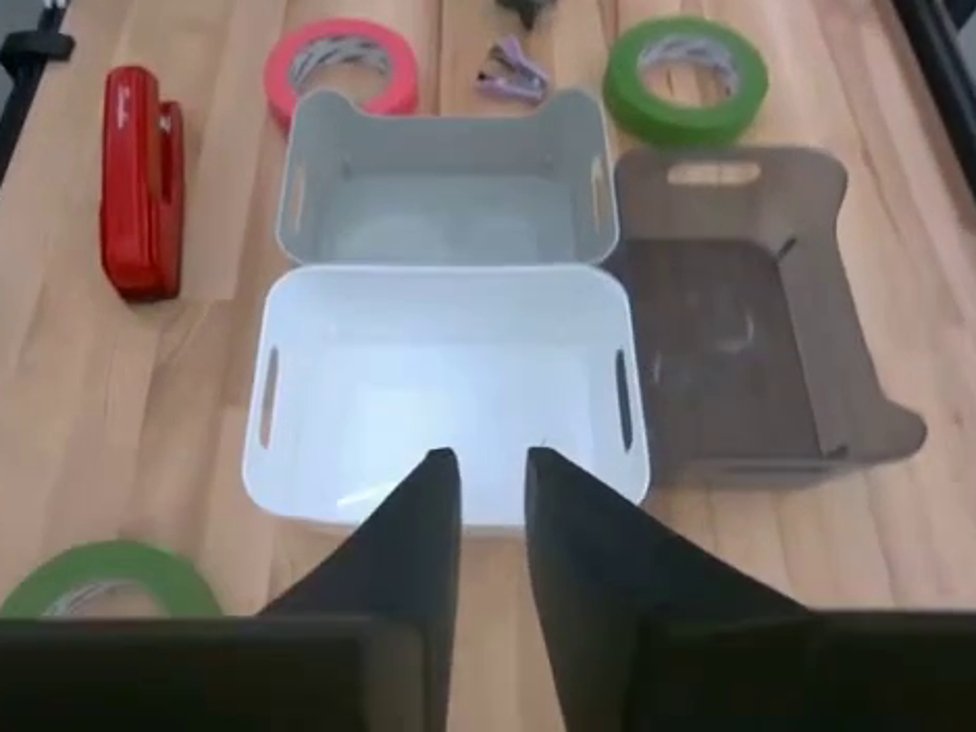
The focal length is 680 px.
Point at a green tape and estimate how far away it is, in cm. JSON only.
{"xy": [675, 38], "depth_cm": 53.1}
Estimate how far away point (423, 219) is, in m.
0.48
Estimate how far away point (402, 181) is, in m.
0.49
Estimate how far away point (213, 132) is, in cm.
52.3
